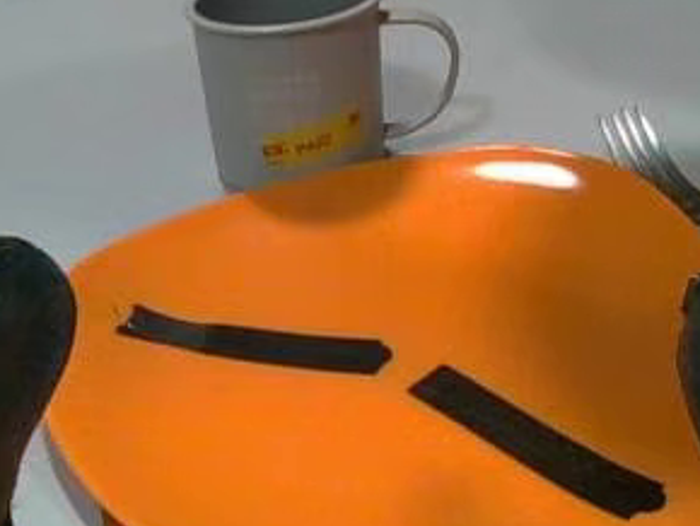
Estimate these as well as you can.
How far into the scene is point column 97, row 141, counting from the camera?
That's 18.6 inches.
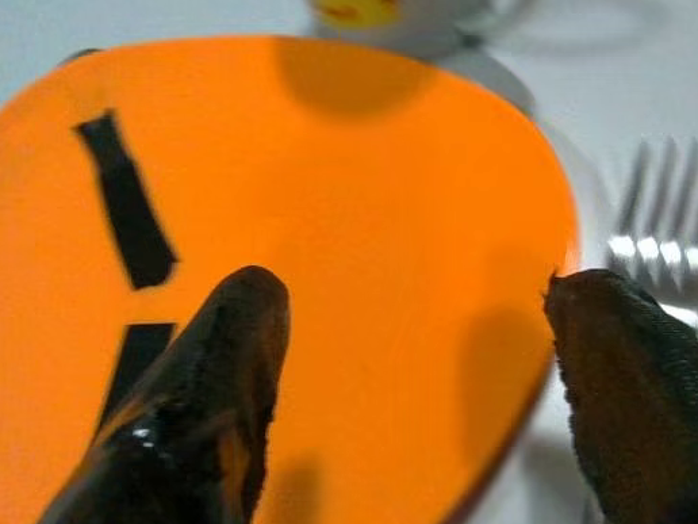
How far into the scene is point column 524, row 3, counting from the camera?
That's 8.2 inches.
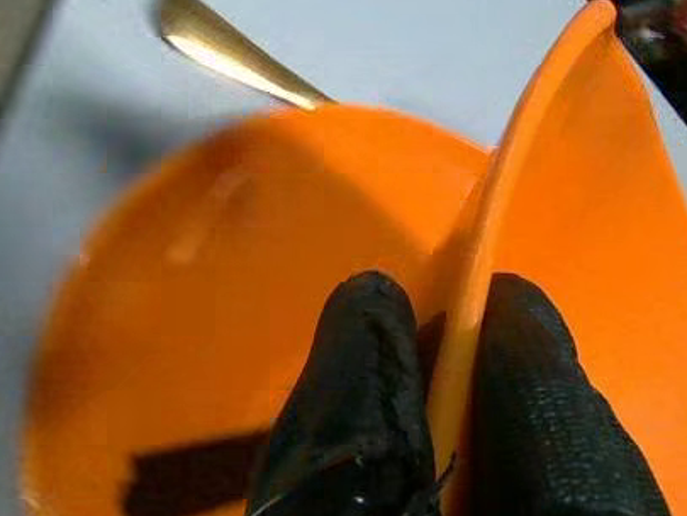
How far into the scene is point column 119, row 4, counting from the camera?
That's 7.9 inches.
